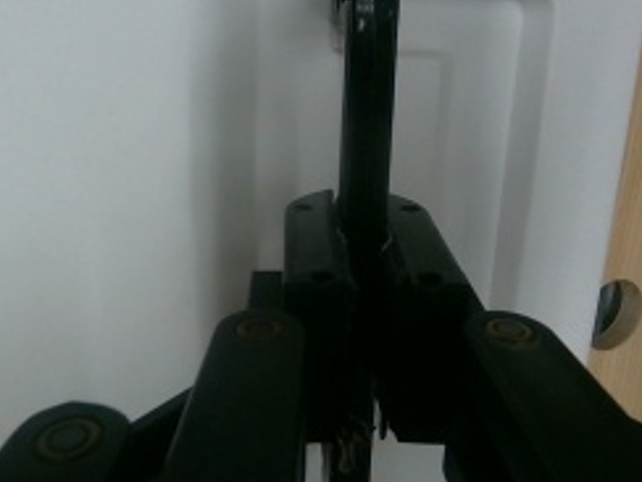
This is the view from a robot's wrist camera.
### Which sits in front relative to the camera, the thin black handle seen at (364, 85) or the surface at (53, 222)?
the thin black handle seen at (364, 85)

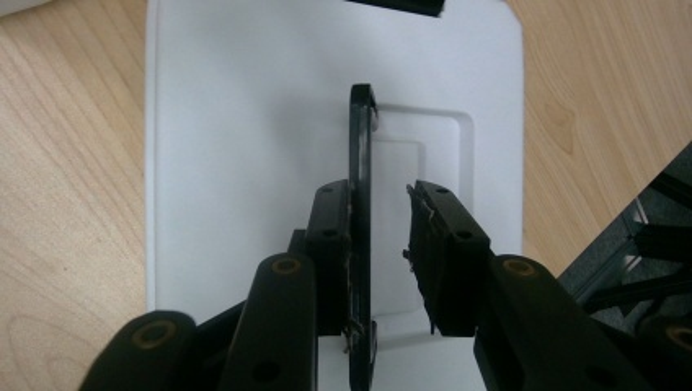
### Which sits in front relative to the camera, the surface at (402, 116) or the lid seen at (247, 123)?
the lid seen at (247, 123)

